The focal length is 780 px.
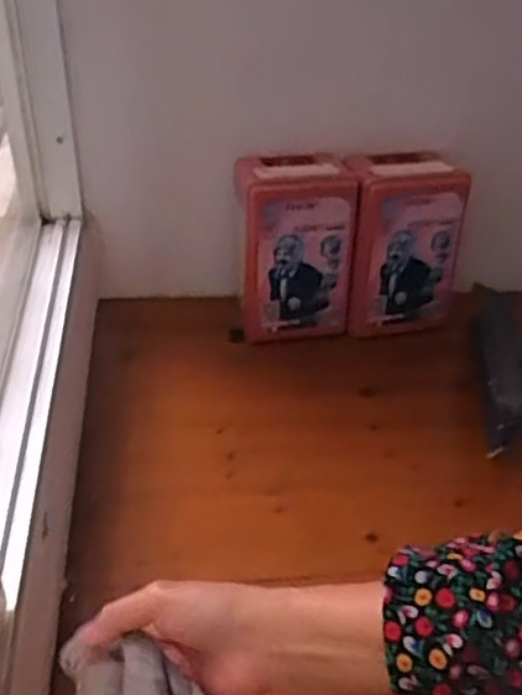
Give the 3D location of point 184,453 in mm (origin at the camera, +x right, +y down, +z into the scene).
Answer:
(-86, 120, 874)

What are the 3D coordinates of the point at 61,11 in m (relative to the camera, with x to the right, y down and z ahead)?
(-0.228, -0.378, 0.960)

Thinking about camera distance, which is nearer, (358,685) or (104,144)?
(358,685)

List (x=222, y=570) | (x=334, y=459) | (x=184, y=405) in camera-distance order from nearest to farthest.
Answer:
(x=222, y=570) → (x=334, y=459) → (x=184, y=405)

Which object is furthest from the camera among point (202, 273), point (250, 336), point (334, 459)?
point (202, 273)

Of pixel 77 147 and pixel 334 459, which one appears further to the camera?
pixel 77 147

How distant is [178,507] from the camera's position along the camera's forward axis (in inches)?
31.43

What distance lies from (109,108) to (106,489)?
1.504 feet

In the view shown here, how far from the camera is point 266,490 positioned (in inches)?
32.21

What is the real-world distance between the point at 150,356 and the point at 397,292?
1.117 feet

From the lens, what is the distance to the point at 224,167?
1.038 m

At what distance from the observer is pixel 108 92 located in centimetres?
96.4

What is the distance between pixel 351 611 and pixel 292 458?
1.530ft

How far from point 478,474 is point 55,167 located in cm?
65.0

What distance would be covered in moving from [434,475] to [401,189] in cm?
36.3

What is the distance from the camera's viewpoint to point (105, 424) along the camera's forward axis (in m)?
0.901

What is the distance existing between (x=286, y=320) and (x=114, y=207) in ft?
0.939

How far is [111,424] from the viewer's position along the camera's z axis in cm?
90.6

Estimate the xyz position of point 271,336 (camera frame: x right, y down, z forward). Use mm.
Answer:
(14, -12, 1056)

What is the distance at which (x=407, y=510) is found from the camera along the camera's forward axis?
2.643 feet

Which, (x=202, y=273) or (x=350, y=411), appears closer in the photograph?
(x=350, y=411)

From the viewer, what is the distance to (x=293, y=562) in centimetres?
77.2

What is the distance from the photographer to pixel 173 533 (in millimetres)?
783
